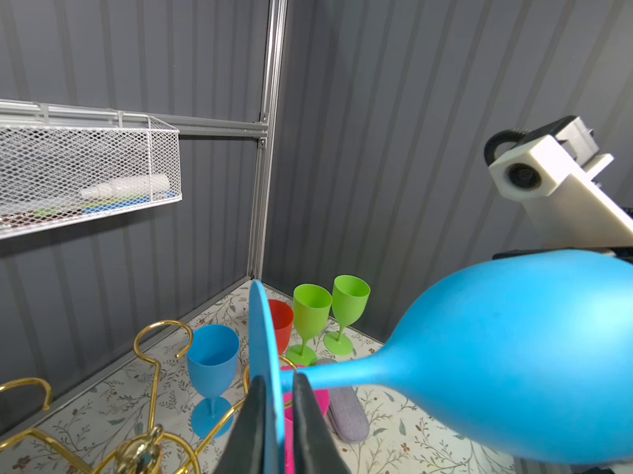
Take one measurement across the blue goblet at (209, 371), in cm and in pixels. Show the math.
Real size ≈ 18.5 cm
Edges: (201, 438), (216, 325)
Size in the image = √((216 − 201)² + (438 − 325)²) = 114 px
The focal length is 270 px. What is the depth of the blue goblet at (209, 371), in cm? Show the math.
Depth = focal length × real size / size in the image = 270 × 18.5 / 114 = 43.8 cm
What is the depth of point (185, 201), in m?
0.628
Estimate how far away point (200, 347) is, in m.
0.453
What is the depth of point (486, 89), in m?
0.509
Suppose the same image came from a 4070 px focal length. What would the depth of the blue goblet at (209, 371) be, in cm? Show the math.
Depth = focal length × real size / size in the image = 4070 × 18.5 / 114 = 660.5 cm
